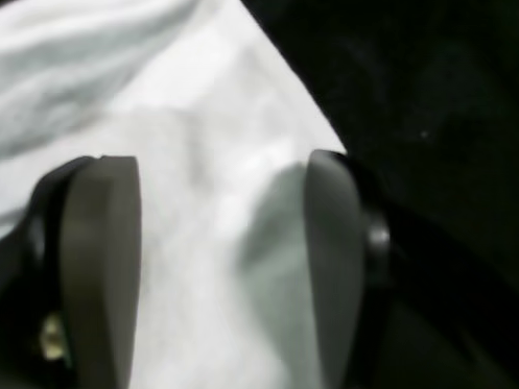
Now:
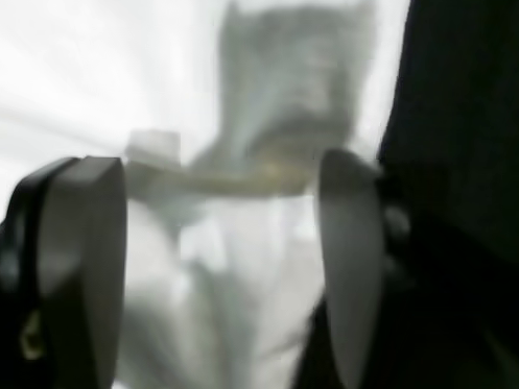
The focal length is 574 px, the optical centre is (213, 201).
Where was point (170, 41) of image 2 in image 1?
out of view
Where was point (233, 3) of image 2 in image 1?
out of view
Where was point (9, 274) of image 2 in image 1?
on the gripper
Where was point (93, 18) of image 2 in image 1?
out of view
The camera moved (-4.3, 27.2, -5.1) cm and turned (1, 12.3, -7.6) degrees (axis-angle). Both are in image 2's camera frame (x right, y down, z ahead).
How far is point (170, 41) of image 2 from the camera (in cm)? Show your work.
Same point in image 1: out of view, so can't triangulate
Depth ≈ 15.6 cm
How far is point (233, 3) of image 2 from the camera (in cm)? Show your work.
Same point in image 1: out of view, so can't triangulate
Depth ≈ 15.5 cm
